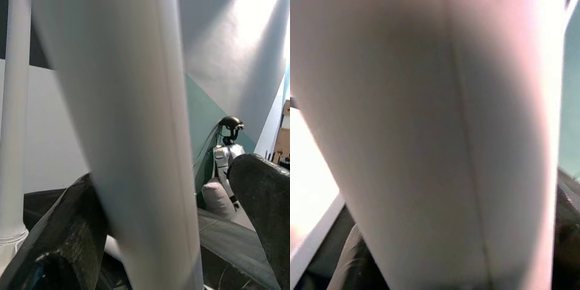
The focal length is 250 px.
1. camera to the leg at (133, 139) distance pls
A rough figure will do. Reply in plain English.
Looking through the camera, the leg at (133, 139) is about 0.06 m away.
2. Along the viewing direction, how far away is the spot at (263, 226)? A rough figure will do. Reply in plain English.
The spot at (263, 226) lies at roughly 0.07 m from the camera.
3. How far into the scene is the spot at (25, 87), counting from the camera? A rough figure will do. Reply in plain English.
The z-distance from the camera to the spot at (25, 87) is 0.33 m.
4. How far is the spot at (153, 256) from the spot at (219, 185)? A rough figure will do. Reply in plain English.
The spot at (219, 185) lies at a distance from the spot at (153, 256) of about 0.98 m.
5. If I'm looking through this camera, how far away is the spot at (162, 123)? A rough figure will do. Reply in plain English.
The spot at (162, 123) is at a depth of 0.06 m.
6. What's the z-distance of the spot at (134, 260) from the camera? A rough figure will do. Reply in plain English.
Looking through the camera, the spot at (134, 260) is about 0.08 m away.
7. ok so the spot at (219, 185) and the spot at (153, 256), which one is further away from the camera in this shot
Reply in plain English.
Depth comparison of the spot at (219, 185) and the spot at (153, 256): the farther is the spot at (219, 185).
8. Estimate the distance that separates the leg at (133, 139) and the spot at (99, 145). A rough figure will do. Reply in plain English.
The real-world distance between the leg at (133, 139) and the spot at (99, 145) is approximately 0.01 m.
